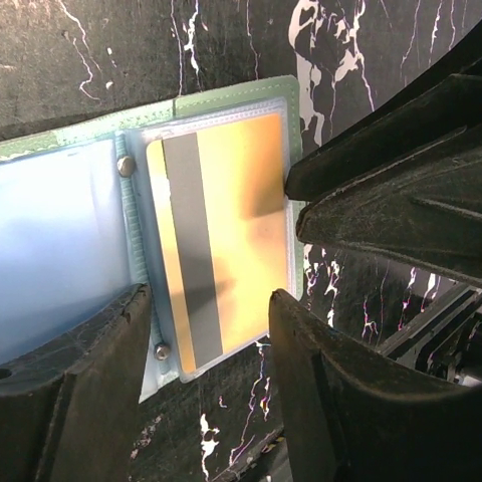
you're the gripper. is the orange-gold credit card at column 214, row 166 less than 2.5cm from your fingertips? Write 1 for yes and 0 for no.
0
